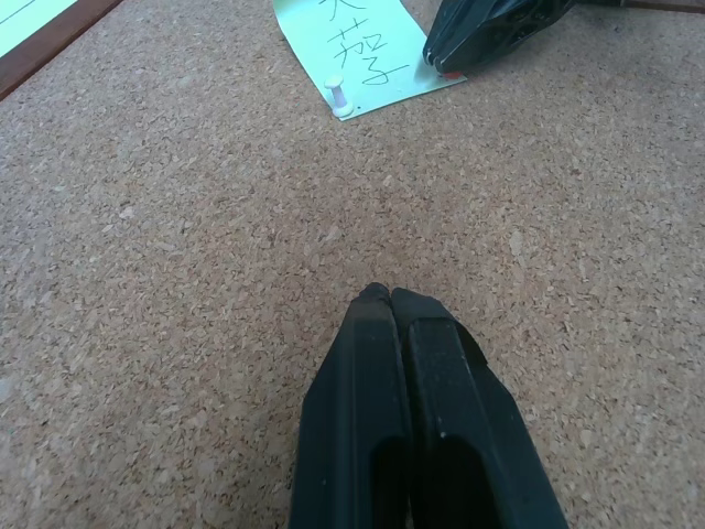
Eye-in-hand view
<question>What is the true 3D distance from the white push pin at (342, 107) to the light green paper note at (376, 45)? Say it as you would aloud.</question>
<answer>four centimetres</answer>
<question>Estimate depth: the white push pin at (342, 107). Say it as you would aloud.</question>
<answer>fifteen centimetres</answer>
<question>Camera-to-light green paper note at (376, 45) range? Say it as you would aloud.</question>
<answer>seventeen centimetres</answer>
